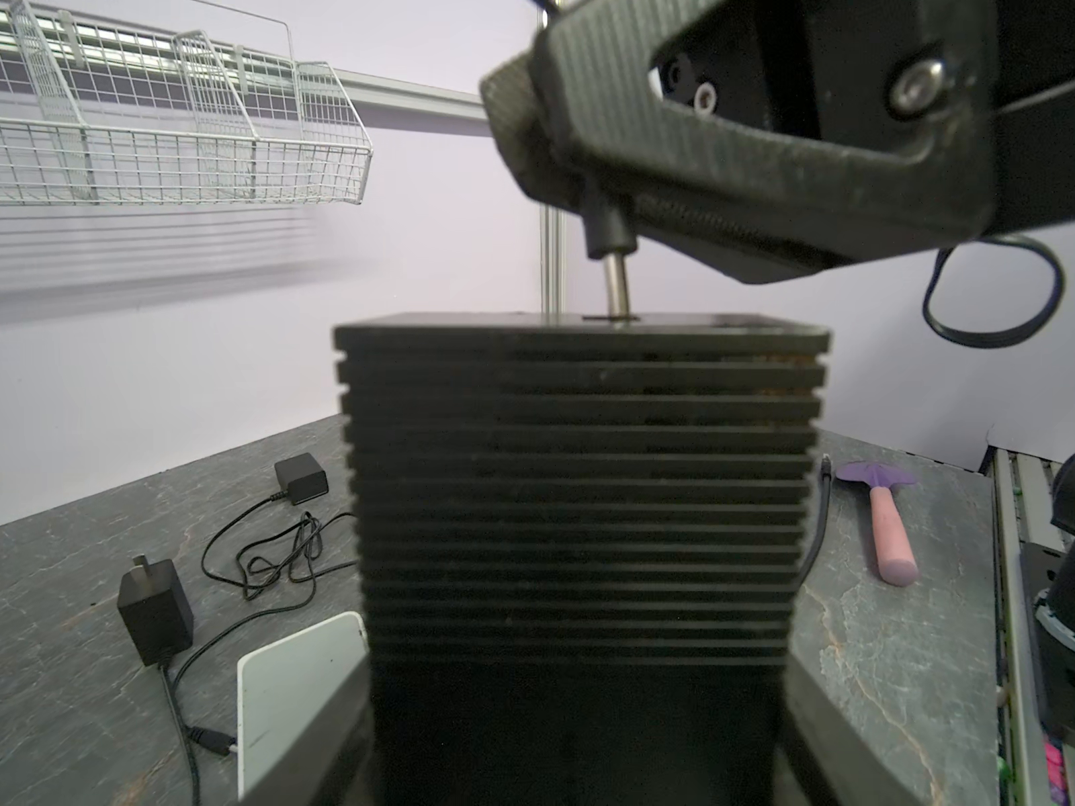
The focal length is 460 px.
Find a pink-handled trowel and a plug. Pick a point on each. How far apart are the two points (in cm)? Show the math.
Pink-handled trowel: pixel (895, 561), depth ≈ 35.8 cm
Plug: pixel (152, 602), depth ≈ 28.6 cm
Offset in the image plane ≈ 52.1 cm
Depth offset = 35.8 − 28.6 = 7.2 cm
Straight-line distance = √(offset in the image plane² + depth offset²) = √(52.1² + 7.2²) = 52.6 cm
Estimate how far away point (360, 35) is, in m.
0.568
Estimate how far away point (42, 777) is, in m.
0.240
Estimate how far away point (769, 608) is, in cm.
6.8
